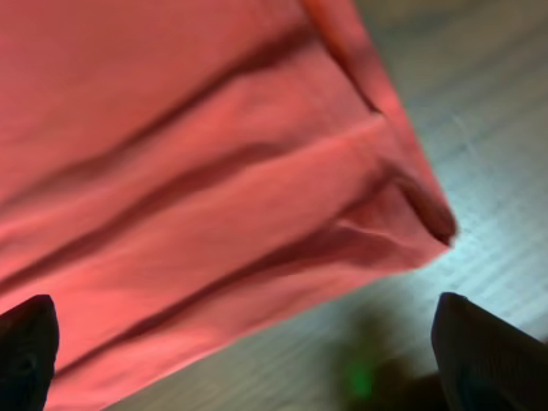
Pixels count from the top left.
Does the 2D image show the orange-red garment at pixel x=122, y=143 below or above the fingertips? The orange-red garment at pixel x=122, y=143 appears above the fingertips in the 2D image.
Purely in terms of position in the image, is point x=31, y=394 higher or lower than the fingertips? Point x=31, y=394 is lower in the image.
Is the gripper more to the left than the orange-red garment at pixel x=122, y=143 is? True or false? false
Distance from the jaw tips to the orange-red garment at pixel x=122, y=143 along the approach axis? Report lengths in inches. Estimated 5.2 inches.
